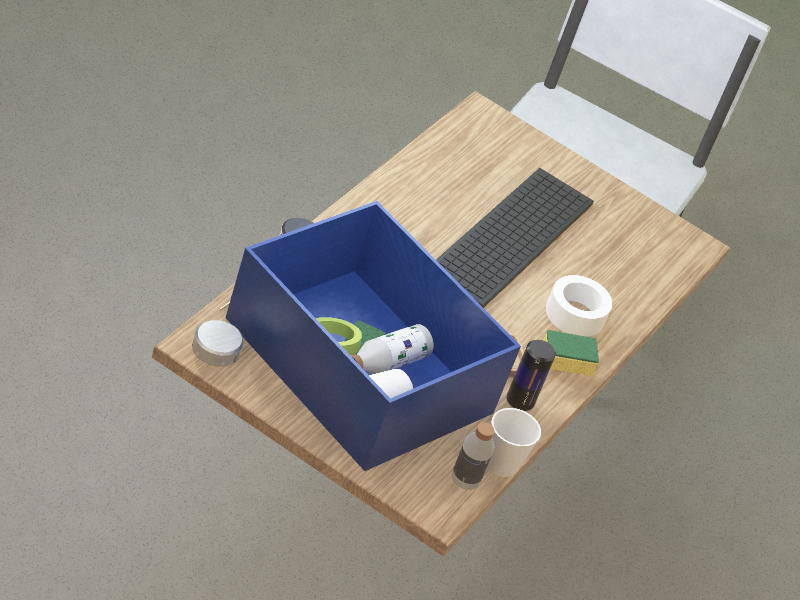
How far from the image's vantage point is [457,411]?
154.00 inches

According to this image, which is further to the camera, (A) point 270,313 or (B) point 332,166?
(B) point 332,166

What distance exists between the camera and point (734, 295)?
553.5 centimetres

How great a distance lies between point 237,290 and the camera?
155.92 inches

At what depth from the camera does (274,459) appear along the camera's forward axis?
4.760m

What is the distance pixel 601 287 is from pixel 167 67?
1.739m

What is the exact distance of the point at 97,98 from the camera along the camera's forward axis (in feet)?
17.909

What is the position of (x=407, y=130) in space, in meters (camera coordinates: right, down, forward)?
(0.019, -0.421, 5.675)

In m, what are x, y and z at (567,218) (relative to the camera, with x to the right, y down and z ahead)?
(0.325, -0.158, 4.433)

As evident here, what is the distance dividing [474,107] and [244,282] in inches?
35.32

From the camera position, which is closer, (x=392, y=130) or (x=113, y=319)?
(x=113, y=319)

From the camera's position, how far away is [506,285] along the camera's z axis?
426.1cm

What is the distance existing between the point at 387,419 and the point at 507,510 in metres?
1.123

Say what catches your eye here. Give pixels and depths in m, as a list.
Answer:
- keyboard [513,235]: 4.354 m

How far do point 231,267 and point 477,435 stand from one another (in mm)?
1475

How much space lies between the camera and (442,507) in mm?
3820

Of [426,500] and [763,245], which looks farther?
[763,245]

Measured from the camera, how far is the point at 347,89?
5.733 metres
